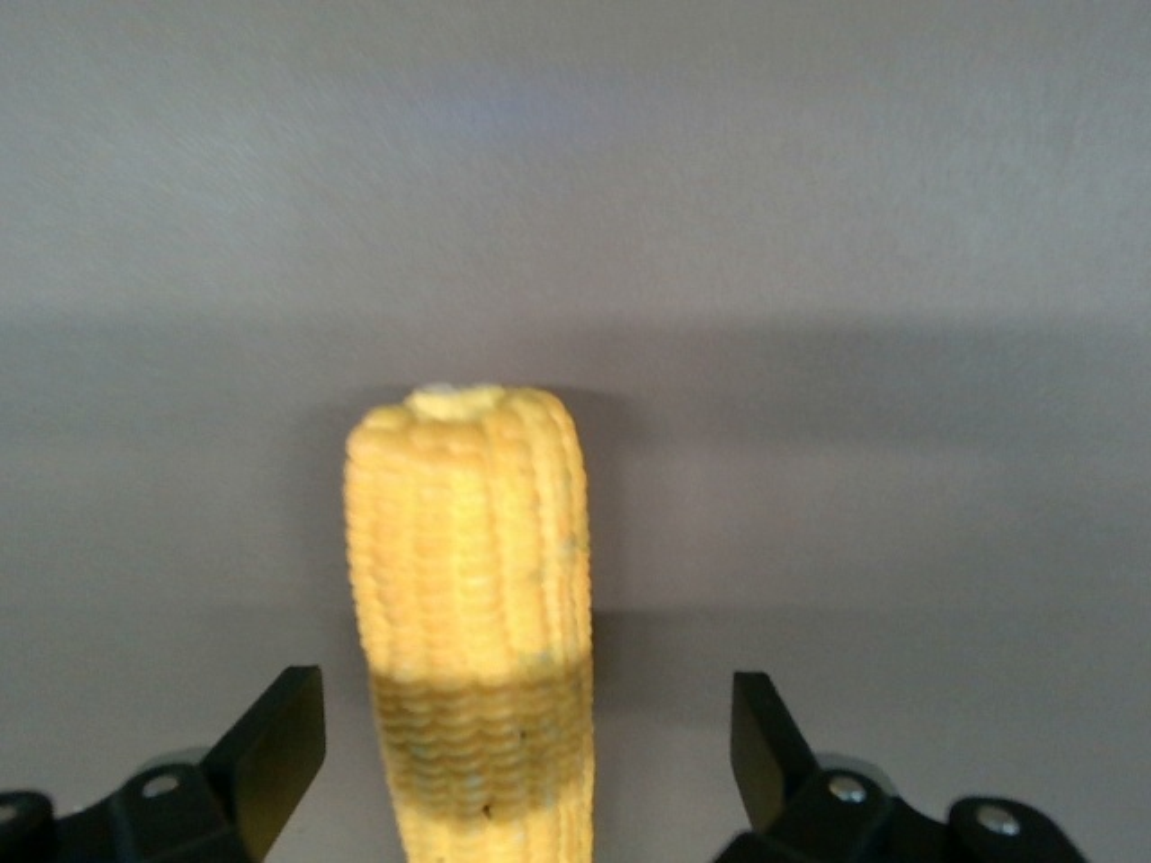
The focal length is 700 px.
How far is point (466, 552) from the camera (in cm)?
12.7
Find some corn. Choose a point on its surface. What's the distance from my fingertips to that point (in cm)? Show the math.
Where the fingertips would meet: pixel (534, 687), depth ≈ 16.4 cm
Corn: pixel (472, 576), depth ≈ 12.8 cm
Ahead = object depth - fingertip depth = 12.8 - 16.4 = -3.6 cm
Right of the fingertips ≈ -0.9 cm
Down from the fingertips ≈ -3.4 cm
Total distance = √(ahead² + right² + down²) = √((-3.6)² + (-0.9)² + (-3.4)²) = 5.0 cm
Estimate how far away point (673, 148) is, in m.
0.15
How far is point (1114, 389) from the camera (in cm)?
16.2
